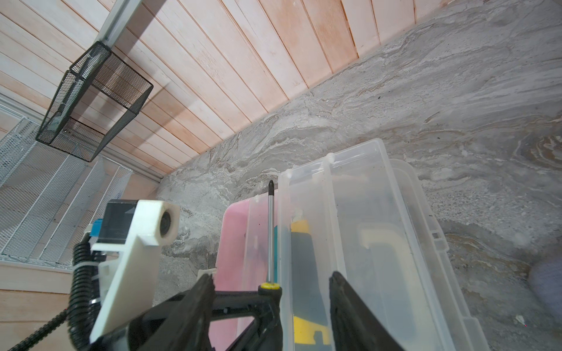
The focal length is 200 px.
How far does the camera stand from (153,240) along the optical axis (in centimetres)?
14.8

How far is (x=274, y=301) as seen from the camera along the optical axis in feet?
0.44

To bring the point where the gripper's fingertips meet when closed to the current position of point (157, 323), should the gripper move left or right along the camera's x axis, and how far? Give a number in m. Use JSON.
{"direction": "left", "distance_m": 0.066}

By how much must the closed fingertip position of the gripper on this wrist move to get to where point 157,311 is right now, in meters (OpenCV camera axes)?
(-0.067, 0.031, 0.028)

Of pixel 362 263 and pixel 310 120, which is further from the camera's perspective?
pixel 310 120

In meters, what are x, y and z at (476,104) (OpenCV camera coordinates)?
(0.295, -0.089, 0.277)

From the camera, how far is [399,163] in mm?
300

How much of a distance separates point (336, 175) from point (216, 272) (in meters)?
0.26

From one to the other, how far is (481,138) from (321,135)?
0.24 m

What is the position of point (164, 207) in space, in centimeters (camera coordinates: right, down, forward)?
(-8.2, 2.7, 15.7)

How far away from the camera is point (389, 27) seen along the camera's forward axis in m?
0.44

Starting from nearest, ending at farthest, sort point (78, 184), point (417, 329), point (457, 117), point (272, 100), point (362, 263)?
point (417, 329)
point (362, 263)
point (457, 117)
point (272, 100)
point (78, 184)

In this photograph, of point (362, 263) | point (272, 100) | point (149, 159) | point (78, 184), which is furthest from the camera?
point (149, 159)

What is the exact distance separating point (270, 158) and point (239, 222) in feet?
0.55

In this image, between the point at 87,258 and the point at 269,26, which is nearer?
the point at 87,258

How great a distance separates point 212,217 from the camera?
0.54 meters

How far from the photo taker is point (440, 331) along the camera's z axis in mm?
128

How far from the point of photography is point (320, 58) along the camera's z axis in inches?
19.48

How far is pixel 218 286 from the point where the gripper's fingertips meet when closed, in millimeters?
287

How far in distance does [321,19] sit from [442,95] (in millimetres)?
285

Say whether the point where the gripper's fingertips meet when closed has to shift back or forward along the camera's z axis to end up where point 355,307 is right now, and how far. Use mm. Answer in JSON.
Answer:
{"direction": "back", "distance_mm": 24}

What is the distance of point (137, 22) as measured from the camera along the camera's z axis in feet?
1.51

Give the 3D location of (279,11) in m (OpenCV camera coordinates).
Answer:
(0.027, -0.328, 0.428)

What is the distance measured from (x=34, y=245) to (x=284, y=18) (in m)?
0.88

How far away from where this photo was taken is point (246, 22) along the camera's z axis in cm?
44.8

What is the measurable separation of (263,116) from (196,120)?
9.25 inches

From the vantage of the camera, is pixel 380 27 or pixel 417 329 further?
pixel 380 27
